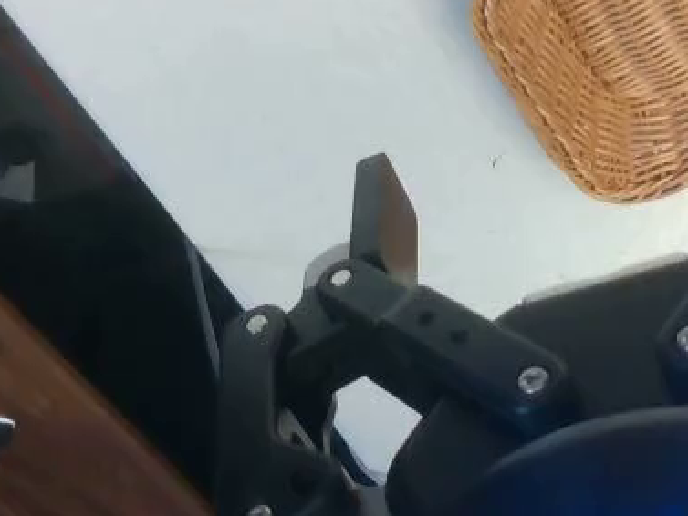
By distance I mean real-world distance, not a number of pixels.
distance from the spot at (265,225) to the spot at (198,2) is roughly 19 cm
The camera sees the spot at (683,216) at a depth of 73 cm.
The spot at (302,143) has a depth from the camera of 71 cm.
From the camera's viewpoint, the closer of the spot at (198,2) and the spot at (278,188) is the spot at (198,2).
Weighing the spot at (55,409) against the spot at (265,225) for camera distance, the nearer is the spot at (265,225).
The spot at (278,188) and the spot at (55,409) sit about 41 cm from each other.
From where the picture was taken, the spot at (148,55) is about 66 cm away.
